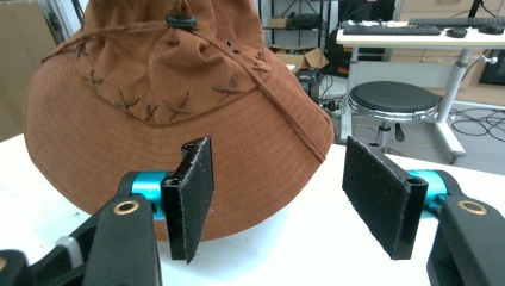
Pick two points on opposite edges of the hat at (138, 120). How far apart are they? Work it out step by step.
True span ≈ 31.6 cm
Edge pixels: (24, 120), (331, 120)
Span in pixels = 331 − 24 = 307 px
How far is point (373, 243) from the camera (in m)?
0.273
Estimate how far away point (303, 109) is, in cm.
24.3
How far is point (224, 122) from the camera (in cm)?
20.5
